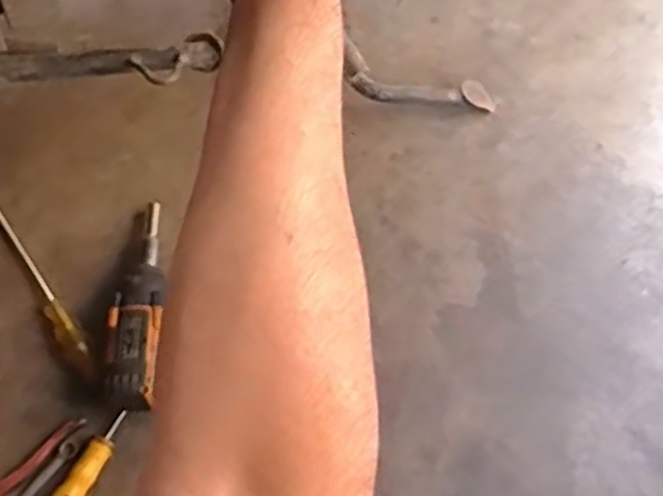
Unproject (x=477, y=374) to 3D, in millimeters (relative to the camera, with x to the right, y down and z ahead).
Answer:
(147, 127, 767)

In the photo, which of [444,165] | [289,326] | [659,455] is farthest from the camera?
[444,165]

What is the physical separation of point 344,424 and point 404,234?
54.9 centimetres

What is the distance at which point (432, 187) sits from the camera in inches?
33.05

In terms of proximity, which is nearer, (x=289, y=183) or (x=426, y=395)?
(x=289, y=183)

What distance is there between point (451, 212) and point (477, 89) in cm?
14.9

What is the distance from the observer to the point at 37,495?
0.709m

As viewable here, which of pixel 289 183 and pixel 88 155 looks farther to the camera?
pixel 88 155

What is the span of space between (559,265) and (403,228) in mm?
170

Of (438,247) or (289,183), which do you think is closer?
(289,183)

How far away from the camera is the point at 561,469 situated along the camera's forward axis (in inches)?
29.10

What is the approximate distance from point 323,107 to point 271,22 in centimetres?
4.5

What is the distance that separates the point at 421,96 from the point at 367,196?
0.418ft

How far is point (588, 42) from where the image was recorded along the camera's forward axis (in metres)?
0.910

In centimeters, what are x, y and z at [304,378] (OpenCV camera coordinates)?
(-1.0, 4.6, 27.1)

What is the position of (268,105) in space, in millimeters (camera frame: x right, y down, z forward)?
(-26, -59, 311)

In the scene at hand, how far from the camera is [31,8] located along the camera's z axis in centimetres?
65.9

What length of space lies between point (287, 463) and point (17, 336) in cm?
58.1

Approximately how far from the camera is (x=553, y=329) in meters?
0.781

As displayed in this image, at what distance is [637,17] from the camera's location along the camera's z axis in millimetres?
925

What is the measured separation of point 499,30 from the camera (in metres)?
0.912

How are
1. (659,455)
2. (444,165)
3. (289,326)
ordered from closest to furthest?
(289,326) < (659,455) < (444,165)

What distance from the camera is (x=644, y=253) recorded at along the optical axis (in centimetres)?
82.8
